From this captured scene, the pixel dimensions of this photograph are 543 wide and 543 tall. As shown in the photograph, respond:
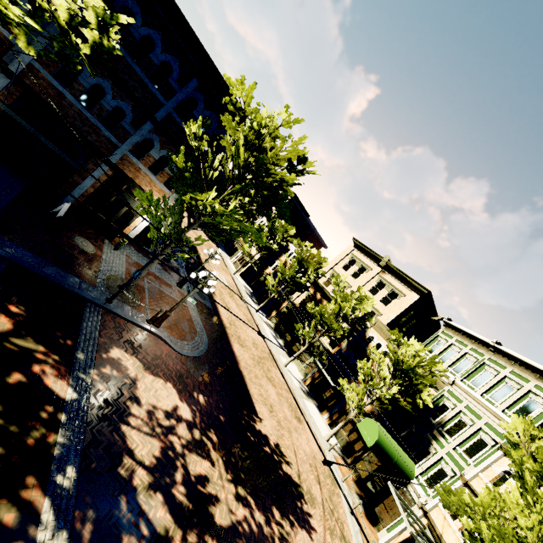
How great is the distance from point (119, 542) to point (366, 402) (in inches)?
729

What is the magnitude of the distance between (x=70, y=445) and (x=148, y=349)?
191 inches

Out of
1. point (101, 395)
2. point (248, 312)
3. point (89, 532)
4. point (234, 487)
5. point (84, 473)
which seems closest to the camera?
point (89, 532)

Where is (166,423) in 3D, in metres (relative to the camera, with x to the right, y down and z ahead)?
(-3.52, 5.12, 9.12)

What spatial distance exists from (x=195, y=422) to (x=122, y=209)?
422 inches

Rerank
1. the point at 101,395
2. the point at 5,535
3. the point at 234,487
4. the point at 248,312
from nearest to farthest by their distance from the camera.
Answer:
the point at 5,535 → the point at 101,395 → the point at 234,487 → the point at 248,312

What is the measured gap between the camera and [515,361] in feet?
60.3

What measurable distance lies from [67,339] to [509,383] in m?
24.4

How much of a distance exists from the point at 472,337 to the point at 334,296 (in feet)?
36.8

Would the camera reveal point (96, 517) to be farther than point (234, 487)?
No

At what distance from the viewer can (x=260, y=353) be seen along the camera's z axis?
2275 centimetres

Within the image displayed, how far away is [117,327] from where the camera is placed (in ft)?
34.4

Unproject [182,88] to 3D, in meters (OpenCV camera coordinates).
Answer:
(-3.94, -8.12, 12.05)

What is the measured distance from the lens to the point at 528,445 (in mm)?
9883

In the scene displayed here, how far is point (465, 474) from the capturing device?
15.6 meters

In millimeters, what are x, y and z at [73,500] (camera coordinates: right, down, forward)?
(-4116, 4750, 5641)

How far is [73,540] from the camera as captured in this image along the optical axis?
205 inches

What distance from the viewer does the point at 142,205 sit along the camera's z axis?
34.8ft

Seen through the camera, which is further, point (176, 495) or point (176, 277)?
point (176, 277)

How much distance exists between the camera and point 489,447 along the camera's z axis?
1598 centimetres

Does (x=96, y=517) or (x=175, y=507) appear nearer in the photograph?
(x=96, y=517)

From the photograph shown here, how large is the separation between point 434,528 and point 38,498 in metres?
18.4

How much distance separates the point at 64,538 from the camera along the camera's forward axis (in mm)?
5133
